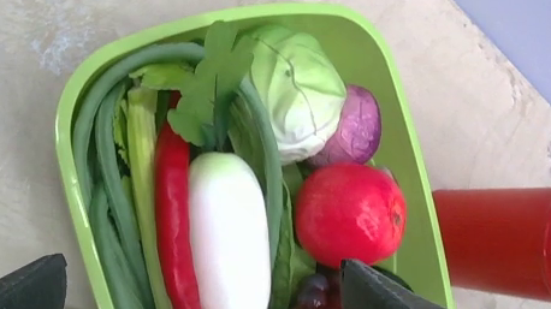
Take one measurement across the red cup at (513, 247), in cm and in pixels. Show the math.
Actual size: about 9.7 cm
Opposite edges: (511, 294), (516, 189)
Size in pixels = sqrt((516 - 511)^2 + (294 - 189)^2) = 105 px
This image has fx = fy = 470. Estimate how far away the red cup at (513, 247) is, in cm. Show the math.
Depth = focal length * actual size / size in pixels = 470 * 9.7 / 105 = 43.4 cm
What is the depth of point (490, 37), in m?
0.57
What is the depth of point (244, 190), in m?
0.30
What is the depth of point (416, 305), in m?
0.10
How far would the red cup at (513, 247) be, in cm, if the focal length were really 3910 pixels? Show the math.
Depth = focal length * actual size / size in pixels = 3910 * 9.7 / 105 = 361.2 cm
